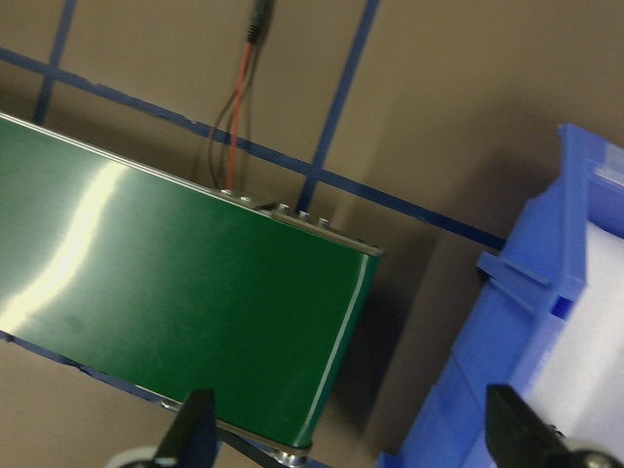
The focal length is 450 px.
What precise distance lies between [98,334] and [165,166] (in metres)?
0.144

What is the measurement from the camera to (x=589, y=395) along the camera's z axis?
13.45 inches

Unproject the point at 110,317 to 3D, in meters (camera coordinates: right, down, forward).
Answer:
(-0.146, 0.060, 0.324)

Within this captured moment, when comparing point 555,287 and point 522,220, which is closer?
point 555,287

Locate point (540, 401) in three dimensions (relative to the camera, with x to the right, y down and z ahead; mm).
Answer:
(173, 128, 345)

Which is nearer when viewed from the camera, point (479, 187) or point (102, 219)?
point (102, 219)

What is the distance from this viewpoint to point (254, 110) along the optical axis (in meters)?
0.369

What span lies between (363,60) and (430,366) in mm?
254

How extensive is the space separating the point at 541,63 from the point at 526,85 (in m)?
0.019

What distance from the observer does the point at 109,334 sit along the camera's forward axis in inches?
12.81

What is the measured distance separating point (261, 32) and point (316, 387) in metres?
0.275

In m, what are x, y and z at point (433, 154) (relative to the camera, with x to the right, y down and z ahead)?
(0.095, -0.063, 0.360)

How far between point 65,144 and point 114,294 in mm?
110

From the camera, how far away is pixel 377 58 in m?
0.355

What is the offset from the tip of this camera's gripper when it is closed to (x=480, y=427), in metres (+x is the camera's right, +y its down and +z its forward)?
(0.083, 0.053, 0.098)

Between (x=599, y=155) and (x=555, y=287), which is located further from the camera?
(x=599, y=155)

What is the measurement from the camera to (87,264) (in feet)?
1.058

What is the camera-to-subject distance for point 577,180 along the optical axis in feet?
0.893

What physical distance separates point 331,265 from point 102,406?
267 millimetres

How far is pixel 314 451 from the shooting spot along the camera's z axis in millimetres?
398

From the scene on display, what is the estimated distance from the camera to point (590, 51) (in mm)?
341

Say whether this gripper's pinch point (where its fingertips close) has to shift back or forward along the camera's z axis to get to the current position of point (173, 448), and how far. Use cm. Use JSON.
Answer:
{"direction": "back", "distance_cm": 4.9}

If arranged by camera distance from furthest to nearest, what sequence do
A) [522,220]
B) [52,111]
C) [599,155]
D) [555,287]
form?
[52,111], [522,220], [599,155], [555,287]

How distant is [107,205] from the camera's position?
12.47 inches

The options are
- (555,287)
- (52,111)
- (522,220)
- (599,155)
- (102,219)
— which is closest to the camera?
(555,287)

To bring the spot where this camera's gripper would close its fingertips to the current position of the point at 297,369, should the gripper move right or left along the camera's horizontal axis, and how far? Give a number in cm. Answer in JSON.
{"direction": "left", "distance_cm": 2.3}

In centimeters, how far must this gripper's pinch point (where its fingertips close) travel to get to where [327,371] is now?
16.3
